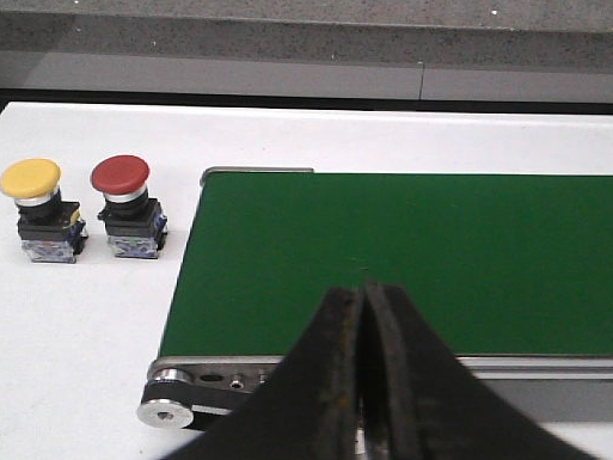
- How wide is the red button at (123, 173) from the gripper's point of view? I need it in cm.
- Best guess: 3.8 cm.
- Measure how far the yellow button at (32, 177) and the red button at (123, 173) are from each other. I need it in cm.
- Just about 5.9 cm.
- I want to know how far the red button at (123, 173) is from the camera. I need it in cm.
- That's 40.4 cm.
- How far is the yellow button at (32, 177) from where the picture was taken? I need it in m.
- It's about 0.399 m away.
